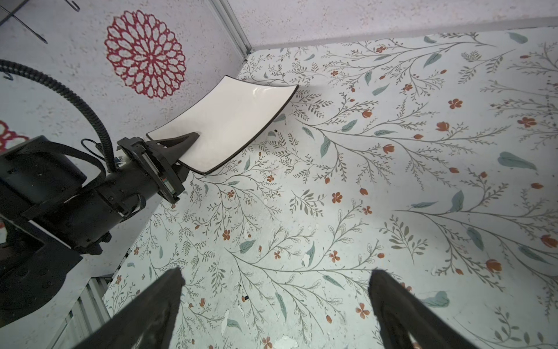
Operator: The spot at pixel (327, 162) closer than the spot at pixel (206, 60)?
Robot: yes
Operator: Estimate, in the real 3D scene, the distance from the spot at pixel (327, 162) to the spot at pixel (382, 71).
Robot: 7.7 in
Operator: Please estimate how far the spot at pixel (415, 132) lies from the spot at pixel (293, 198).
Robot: 8.2 in
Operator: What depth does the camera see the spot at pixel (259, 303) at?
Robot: 11.3 in
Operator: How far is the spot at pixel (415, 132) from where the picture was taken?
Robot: 11.5 in
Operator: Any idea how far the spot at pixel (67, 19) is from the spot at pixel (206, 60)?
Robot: 11.3 in
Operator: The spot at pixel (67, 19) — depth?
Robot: 13.8 in
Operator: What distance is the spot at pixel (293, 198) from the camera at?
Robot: 13.1 in
